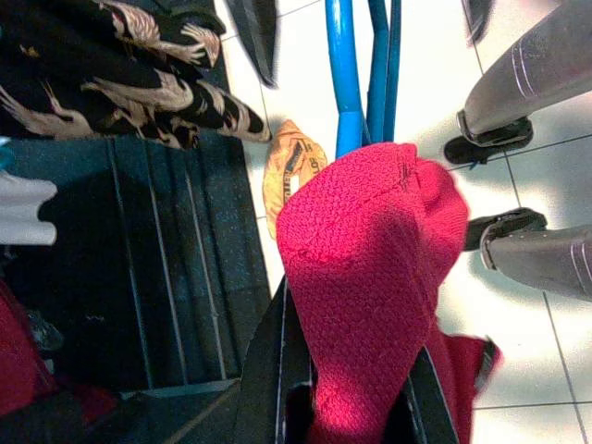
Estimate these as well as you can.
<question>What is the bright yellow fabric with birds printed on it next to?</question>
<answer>The fabric with birds printed on it is black, not bright yellow, and it is next to a dark ribbed surface.</answer>
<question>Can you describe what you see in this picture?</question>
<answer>A red textured cloth is in front of you above a pale tiled floor, with grey legs on dark feet, blue tubes, a small orange-tan item and a bird-print fabric around it.</answer>
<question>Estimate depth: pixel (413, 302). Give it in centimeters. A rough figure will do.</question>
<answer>Approx. 6 centimetres</answer>
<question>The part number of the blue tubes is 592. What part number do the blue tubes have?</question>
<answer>The blue tubes have part number 592.</answer>
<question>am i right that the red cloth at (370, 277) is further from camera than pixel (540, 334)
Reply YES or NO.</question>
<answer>NO</answer>
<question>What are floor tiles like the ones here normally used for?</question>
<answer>Covering and protecting a floor</answer>
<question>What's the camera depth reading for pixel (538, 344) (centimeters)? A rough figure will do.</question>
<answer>Approx. 77 centimetres</answer>
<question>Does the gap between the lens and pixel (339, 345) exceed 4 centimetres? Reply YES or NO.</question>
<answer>YES</answer>
